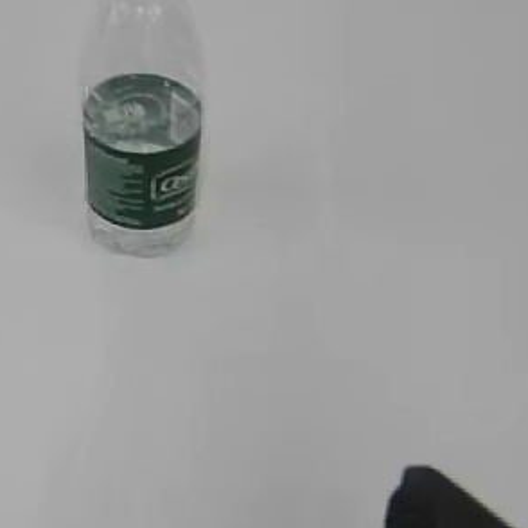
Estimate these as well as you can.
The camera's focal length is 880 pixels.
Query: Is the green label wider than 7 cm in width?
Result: No
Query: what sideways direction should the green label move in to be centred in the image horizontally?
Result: Right
